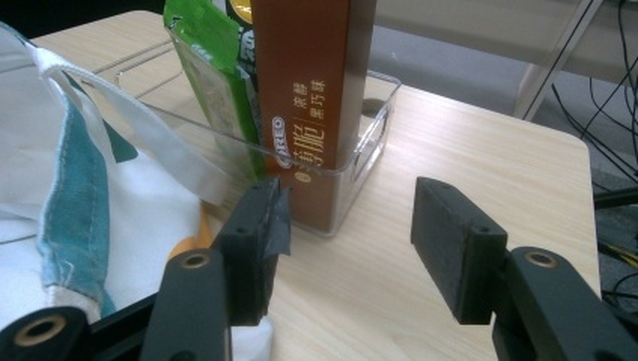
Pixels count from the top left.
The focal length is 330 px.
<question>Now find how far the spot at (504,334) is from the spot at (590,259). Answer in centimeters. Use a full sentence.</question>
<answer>The straight-line distance between the spot at (590,259) and the spot at (504,334) is 28.2 cm.</answer>
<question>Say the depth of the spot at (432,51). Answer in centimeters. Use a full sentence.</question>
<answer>As far as I can tell, the spot at (432,51) is 214.0 cm from the camera.</answer>
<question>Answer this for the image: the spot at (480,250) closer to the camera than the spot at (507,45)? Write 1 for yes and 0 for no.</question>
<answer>1</answer>
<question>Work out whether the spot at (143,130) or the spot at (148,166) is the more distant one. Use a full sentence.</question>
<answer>Of the spot at (143,130) and the spot at (148,166), the one farther from the camera is the spot at (148,166).</answer>
